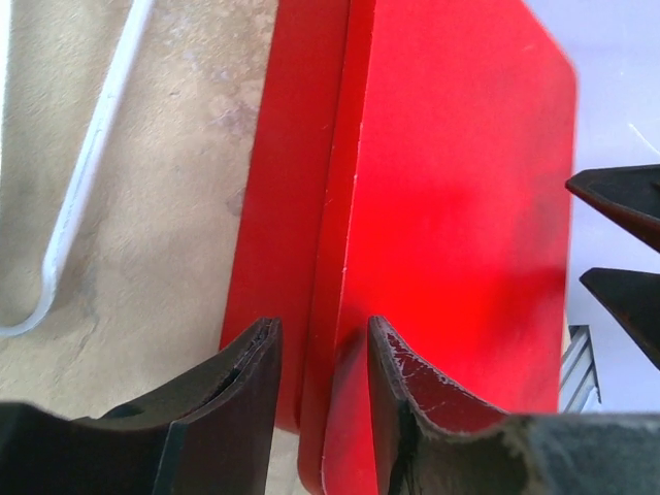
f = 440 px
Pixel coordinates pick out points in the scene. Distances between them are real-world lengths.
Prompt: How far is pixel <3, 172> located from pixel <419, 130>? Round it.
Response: roughly 15 cm

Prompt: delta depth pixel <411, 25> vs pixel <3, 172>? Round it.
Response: roughly 4 cm

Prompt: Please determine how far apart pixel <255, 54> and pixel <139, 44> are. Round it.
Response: roughly 6 cm

